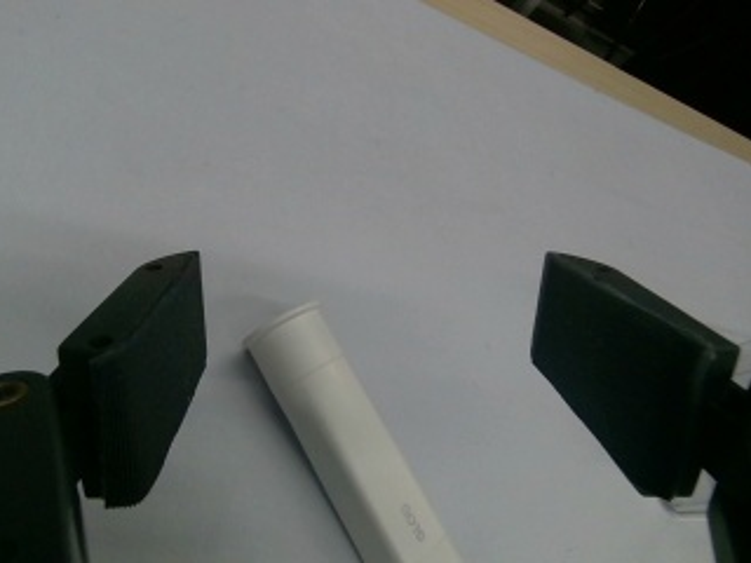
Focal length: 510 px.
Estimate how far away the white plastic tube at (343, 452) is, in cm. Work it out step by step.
Real size ≈ 2.4 cm
Endpoints: (314, 469), (386, 429)
Size in pixels = √((386 - 314)² + (469 - 429)²) = 82 px
Distance from the camera = focal length × real size / size in pixels = 510 × 2.4 / 82 = 14.9 cm
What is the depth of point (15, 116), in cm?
16.4
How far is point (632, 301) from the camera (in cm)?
8.4
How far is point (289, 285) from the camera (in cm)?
18.4
